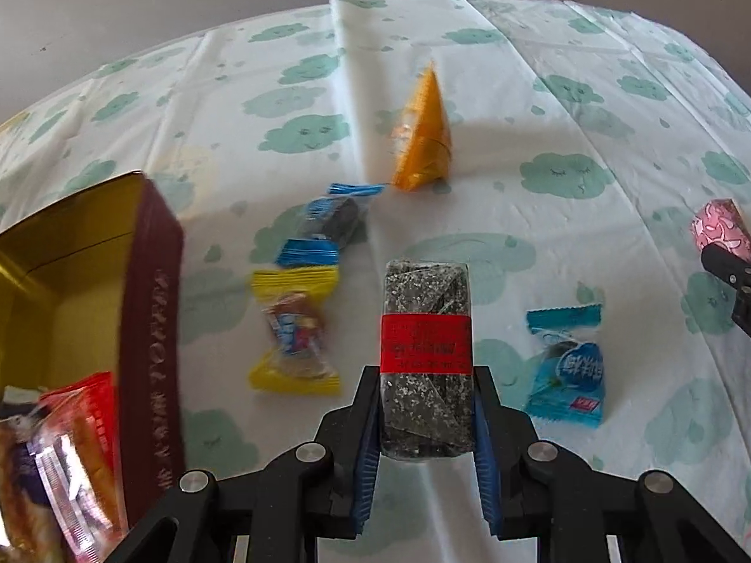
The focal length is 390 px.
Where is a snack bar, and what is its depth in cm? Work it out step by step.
Position in the image: (426, 356)
Endpoints: (381, 359), (471, 358)
Size in pixels = √((471 - 381)² + (359 - 358)²) = 90 px
Physical size ≈ 2.5 cm
Depth = focal length · physical size / size in pixels = 390 · 2.5 / 90 = 10.8 cm
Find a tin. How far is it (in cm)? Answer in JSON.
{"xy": [152, 331], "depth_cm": 14.8}
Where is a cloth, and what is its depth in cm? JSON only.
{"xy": [590, 242], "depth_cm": 21.8}
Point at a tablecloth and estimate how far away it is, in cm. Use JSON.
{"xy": [590, 153], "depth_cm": 26.0}
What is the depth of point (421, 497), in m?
0.147
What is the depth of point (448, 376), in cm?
10.6
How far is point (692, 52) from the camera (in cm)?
41.7
